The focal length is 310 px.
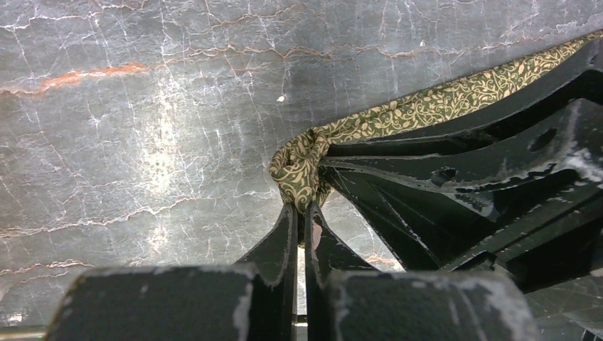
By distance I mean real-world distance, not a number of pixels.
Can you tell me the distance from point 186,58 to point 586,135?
18.1cm

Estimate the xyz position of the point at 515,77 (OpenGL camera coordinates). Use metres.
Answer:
(0.156, 0.070, -0.227)

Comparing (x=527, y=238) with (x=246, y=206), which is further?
(x=246, y=206)

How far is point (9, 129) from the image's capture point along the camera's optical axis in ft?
0.541

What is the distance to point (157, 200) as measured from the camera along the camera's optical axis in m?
0.192

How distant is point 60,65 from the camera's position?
0.164 m

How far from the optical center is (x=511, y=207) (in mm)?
89

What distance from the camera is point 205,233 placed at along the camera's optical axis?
20.5 centimetres

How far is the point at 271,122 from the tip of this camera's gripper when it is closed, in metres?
0.073

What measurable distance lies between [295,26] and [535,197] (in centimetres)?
16.0

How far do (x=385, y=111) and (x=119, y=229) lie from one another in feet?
0.621

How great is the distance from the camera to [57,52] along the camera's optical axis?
162 mm

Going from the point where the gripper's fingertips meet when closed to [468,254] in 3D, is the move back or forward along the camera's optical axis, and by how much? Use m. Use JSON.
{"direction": "back", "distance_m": 0.045}

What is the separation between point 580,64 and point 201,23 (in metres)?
0.174

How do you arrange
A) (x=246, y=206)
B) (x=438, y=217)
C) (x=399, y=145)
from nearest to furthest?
1. (x=438, y=217)
2. (x=399, y=145)
3. (x=246, y=206)

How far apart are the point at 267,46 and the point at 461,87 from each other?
0.139m

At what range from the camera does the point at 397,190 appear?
129 millimetres

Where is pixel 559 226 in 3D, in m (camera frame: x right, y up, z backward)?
(0.065, -0.014, -0.078)

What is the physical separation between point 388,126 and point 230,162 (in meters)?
0.110

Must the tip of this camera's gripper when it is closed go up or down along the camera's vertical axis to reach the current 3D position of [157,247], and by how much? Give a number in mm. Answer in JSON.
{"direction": "down", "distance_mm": 31}

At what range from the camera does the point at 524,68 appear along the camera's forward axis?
22.7 cm

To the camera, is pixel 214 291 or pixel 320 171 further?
pixel 320 171

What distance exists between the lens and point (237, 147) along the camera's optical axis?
0.197 meters

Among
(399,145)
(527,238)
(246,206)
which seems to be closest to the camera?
(527,238)

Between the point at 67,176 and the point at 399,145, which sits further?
the point at 67,176

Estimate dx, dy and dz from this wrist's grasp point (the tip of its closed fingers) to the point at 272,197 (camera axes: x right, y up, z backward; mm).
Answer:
(-21, 0, -61)

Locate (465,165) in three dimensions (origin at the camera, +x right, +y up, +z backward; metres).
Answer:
(0.053, 0.002, -0.101)
